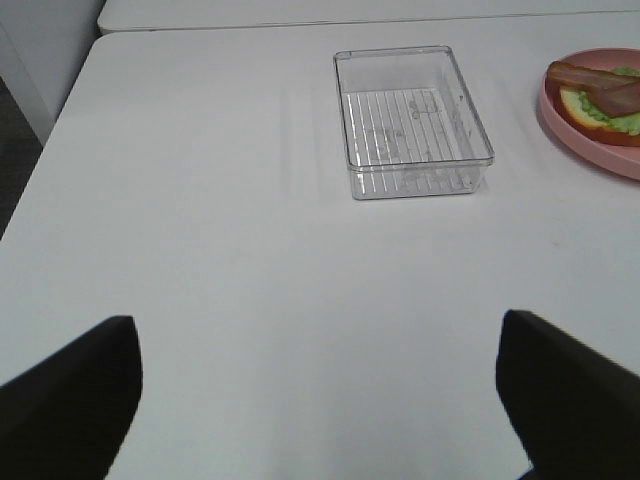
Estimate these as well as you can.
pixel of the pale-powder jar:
No pale-powder jar in view.
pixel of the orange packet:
Not found.
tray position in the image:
(415, 169)
